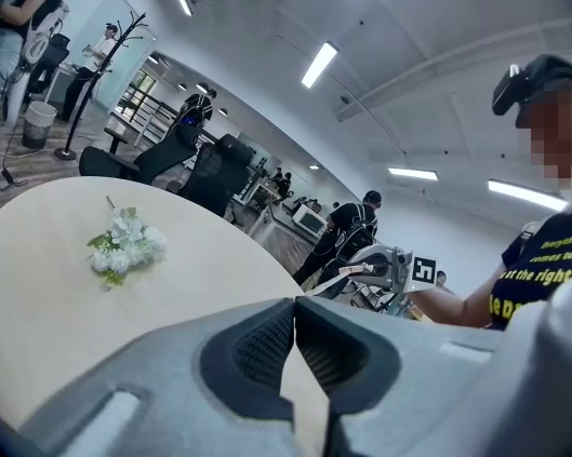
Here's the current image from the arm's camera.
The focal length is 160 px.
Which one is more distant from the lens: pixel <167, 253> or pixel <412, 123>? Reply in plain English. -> Pixel <412, 123> is further.
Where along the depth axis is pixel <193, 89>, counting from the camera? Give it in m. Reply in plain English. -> That's 3.2 m.
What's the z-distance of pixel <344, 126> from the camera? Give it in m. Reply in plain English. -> It's roughly 3.7 m from the lens.
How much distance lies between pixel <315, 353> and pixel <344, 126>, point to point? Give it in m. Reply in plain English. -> It's about 4.8 m.
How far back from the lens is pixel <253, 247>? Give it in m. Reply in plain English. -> It's about 0.8 m away.
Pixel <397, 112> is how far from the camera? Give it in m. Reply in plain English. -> Close to 2.2 m.
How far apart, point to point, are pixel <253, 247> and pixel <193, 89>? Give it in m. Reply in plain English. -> It's about 5.0 m.
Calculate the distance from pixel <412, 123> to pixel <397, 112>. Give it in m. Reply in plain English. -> About 0.3 m.
